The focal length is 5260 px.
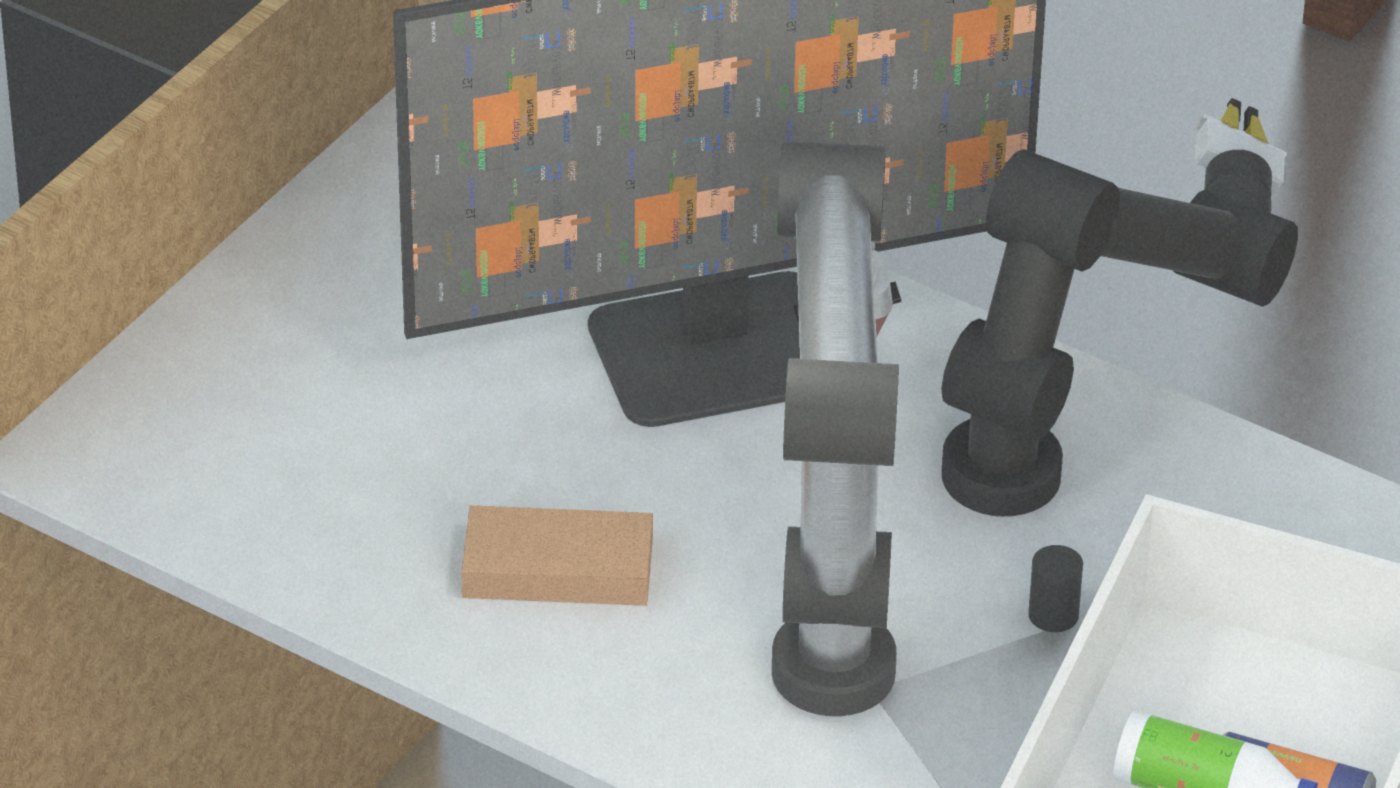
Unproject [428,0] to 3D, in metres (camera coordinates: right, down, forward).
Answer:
(-0.339, -0.491, 6.566)

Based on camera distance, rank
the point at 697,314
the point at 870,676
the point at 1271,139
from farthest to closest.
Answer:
the point at 1271,139, the point at 697,314, the point at 870,676

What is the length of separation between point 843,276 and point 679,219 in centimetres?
42.8

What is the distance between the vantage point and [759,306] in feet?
16.13

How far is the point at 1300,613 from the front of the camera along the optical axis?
457.2 cm

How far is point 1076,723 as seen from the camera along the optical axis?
4.49 metres

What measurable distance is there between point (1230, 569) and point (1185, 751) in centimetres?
25.0

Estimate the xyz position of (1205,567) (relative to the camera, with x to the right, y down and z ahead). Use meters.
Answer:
(0.440, 0.151, 4.581)

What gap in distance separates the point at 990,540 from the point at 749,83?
1.511 feet

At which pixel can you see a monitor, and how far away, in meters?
(683, 164), 4.714 meters

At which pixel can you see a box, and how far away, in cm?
[557, 555], 462.8 cm

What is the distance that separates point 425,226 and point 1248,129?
2.684 feet

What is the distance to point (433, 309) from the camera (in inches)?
186.60

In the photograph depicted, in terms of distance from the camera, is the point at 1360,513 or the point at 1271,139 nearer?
the point at 1360,513

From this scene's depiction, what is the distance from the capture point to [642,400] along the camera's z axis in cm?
481.7

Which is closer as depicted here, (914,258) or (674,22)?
(674,22)

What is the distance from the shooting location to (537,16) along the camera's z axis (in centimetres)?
455.4

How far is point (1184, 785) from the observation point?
437.7cm

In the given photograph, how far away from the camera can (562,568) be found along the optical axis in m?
4.62
